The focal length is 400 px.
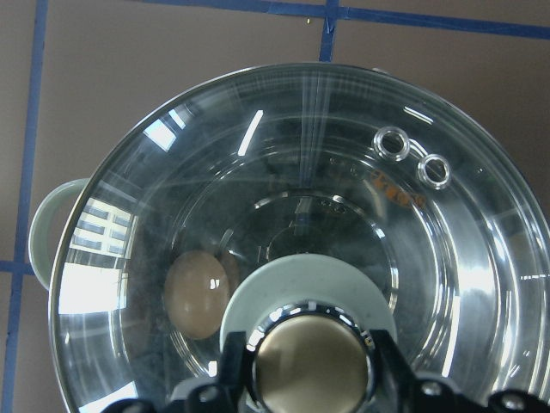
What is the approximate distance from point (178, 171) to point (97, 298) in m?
0.081

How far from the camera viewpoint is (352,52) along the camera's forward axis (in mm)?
321

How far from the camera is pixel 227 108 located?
209 mm

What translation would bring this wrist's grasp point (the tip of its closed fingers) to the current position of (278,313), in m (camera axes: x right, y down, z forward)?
(-0.011, -0.020, -0.016)

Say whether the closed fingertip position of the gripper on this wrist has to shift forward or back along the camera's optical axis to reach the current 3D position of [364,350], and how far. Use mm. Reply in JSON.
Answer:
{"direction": "back", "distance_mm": 22}

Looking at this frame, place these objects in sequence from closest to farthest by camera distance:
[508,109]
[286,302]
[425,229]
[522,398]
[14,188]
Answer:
[522,398], [286,302], [425,229], [508,109], [14,188]

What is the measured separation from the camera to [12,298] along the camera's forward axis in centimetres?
34.0

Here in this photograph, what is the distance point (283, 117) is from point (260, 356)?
13.5 cm

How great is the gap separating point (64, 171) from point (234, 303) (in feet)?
0.813

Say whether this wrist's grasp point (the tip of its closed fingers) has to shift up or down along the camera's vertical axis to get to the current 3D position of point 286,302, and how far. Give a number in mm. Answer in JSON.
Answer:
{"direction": "up", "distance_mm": 21}

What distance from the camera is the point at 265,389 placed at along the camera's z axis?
0.136 metres

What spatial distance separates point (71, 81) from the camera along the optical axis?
33.2 cm

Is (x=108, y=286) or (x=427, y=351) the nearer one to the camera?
(x=108, y=286)

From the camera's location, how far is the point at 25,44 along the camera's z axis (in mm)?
333

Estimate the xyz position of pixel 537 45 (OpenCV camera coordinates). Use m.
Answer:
(0.205, -0.126, 0.314)

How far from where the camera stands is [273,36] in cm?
32.4

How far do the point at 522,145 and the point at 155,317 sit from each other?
0.995 feet

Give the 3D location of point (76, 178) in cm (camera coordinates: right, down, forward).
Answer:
(-17.2, -2.1, 33.4)

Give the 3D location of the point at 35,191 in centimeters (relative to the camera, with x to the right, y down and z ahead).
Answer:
(-20.8, -1.1, 33.7)

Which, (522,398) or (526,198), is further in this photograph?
(526,198)

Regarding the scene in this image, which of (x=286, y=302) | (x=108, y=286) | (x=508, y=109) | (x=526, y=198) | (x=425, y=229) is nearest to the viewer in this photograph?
(x=286, y=302)

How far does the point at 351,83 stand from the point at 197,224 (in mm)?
137

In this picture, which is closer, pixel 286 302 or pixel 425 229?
pixel 286 302

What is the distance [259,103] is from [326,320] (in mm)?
123

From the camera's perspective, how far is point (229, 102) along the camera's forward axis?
0.205 metres

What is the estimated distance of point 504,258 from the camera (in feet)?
0.671

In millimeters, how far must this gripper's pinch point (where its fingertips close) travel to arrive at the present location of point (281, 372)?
25
